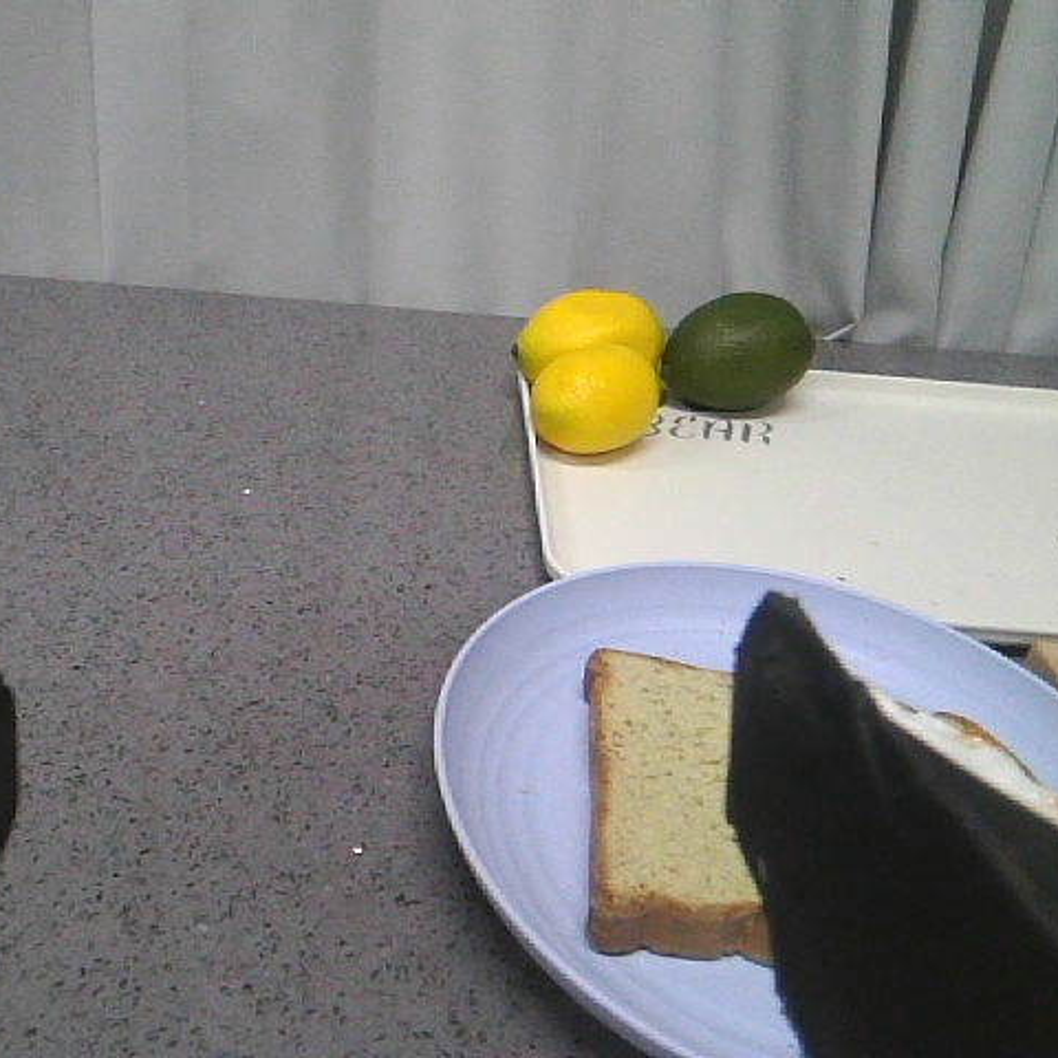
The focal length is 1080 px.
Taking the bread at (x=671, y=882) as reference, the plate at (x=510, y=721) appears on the left side in the photo.
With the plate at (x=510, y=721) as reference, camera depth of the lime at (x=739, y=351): farther.
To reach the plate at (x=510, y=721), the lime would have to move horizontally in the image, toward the left.
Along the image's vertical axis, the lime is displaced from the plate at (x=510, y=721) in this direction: up.
